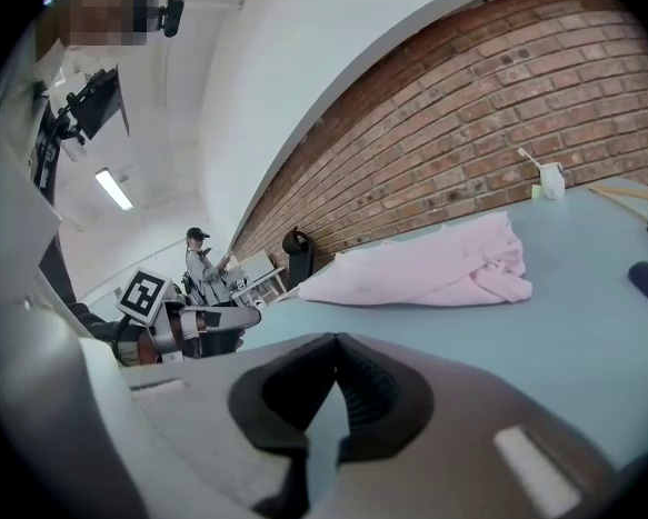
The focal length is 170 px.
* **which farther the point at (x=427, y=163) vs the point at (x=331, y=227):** point at (x=331, y=227)
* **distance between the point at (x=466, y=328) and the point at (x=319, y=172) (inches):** 37.0
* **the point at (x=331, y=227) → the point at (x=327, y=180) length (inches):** 11.0
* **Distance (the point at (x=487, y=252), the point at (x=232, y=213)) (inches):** 88.7
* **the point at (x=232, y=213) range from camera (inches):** 74.5
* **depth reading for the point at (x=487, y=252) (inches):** 8.3
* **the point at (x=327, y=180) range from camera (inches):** 33.8
